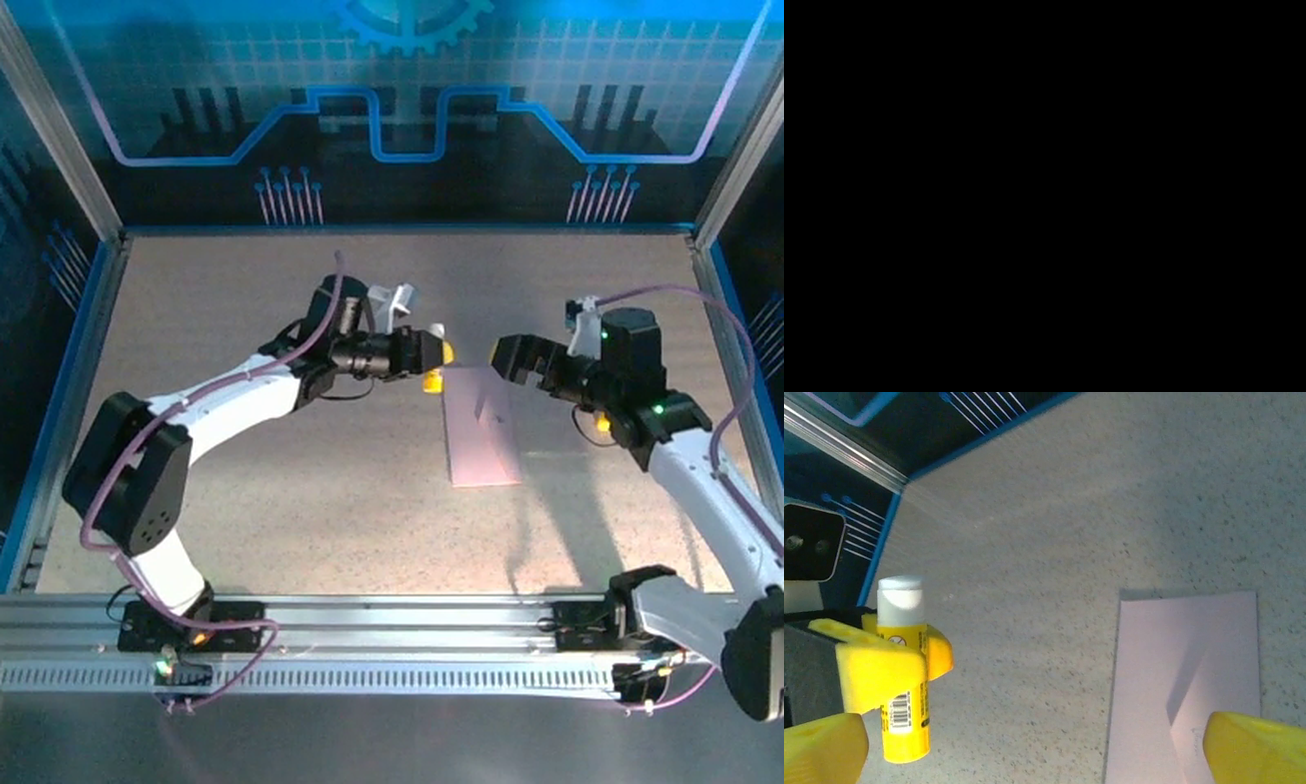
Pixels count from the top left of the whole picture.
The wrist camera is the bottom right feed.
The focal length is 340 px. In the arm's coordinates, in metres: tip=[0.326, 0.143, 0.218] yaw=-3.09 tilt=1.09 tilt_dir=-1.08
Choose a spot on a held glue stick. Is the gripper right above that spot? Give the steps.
Held glue stick: pixel (906, 735)
Spot straight below the gripper: (1221, 756)
Gap right in the picture ≈ -0.105 m
Gap up in the picture ≈ 0.007 m
Picture right, in the arm's axes = (cos(yaw), sin(yaw)) = (cos(-3.09), sin(-3.09)) = (-0.999, -0.052)
Picture up, in the arm's axes = (-sin(yaw), cos(yaw)) = (0.052, -0.999)
Move = gap right * picture right + gap up * picture up = -0.105 * (-0.999, -0.052) + 0.007 * (0.052, -0.999) = (0.105, -0.002) m
Goal = tip + move = (0.326, 0.143) + (0.105, -0.002) = (0.431, 0.141) m
Distance to move = sqrt(0.105^2 + (-0.002)^2) = 0.105 m
Lined up (within 0.02 m)? 0.105 >= 0.02, so no
